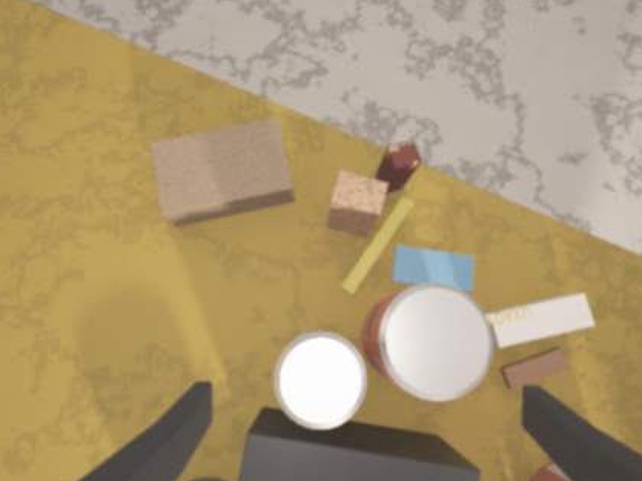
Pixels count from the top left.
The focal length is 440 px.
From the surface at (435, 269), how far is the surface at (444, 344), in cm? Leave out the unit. 12.5
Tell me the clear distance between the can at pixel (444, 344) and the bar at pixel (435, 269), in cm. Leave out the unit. 1.0
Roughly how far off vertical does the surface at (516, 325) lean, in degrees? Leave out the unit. 90
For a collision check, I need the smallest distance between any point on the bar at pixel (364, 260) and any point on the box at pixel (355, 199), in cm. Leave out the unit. 0.7
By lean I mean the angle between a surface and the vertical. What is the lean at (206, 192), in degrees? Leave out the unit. 90
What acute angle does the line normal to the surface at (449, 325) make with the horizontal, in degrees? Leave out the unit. 90
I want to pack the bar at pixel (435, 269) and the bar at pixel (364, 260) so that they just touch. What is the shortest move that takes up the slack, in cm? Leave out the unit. 0.9
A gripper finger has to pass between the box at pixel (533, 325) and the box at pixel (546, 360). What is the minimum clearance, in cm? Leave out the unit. 1.5
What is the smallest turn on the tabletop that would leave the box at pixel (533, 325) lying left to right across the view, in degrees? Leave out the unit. 12
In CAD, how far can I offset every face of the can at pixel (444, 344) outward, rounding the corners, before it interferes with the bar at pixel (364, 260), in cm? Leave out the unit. 2.0
